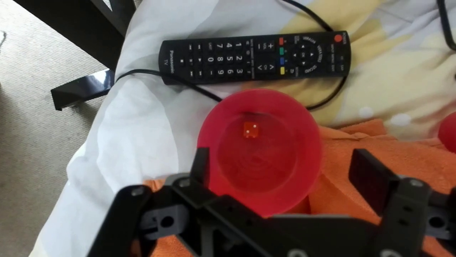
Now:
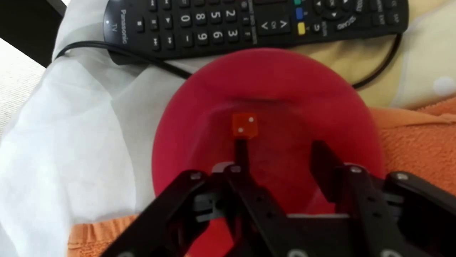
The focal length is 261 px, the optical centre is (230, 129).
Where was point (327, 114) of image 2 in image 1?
[292, 127]
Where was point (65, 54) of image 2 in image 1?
[131, 74]
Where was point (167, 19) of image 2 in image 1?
[199, 59]
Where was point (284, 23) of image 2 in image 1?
[272, 66]
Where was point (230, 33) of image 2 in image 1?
[238, 71]
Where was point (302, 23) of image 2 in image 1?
[283, 67]
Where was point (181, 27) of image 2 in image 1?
[208, 65]
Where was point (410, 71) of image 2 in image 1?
[348, 100]
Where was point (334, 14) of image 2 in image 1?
[303, 62]
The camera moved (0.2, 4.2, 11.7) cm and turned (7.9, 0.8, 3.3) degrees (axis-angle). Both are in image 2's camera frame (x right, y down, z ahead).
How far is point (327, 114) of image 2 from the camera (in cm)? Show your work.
In image 1: (292, 127)
Lens distortion: small
Without the rotation = (292, 127) rotated by (-7.9, -0.8, -3.3) degrees = (289, 160)
Disparity in y = 160 - 114 = 46 px
Pixels from centre = 160 - 129 = 31 px
Depth = (focal length * move down - pixels from centre * move ahead) / disparity = (261 * 4.2 - 31 * 11.7) / 46 = (1096.2 - 362.7) / 46 = 733.5 / 46 = 15.9 cm
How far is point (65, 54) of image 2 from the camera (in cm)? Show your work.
In image 1: (131, 74)
Lens distortion: small
Without the rotation = (131, 74) rotated by (-7.9, -0.8, -3.3) degrees = (127, 116)
Disparity in x = 127 - 65 = 62 px
Pixels from centre = 127 - 230 = -103 px
Depth = (focal length * move right - pixels from centre * move ahead) / disparity = (261 * 0.2 - (-103) * 11.7) / 62 = (52.2 - (-1205.1)) / 62 = 1257.3 / 62 = 20.3 cm
